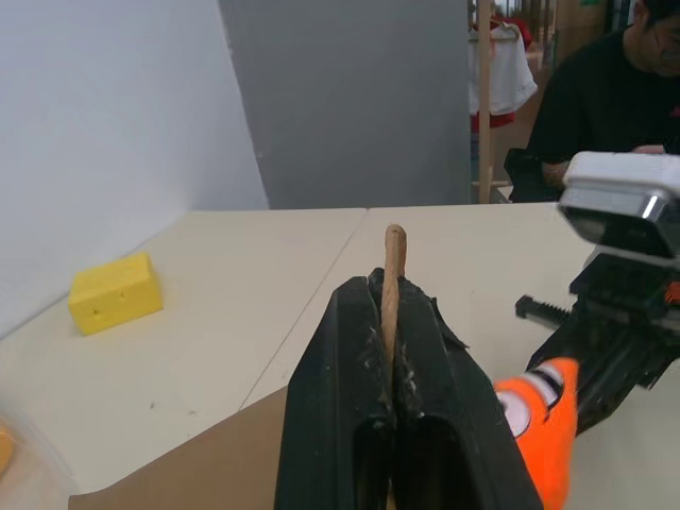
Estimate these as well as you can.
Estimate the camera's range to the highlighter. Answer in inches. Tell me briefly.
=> I don't see any highlighter in this image.
Locate a person with one point.
=> 606,96
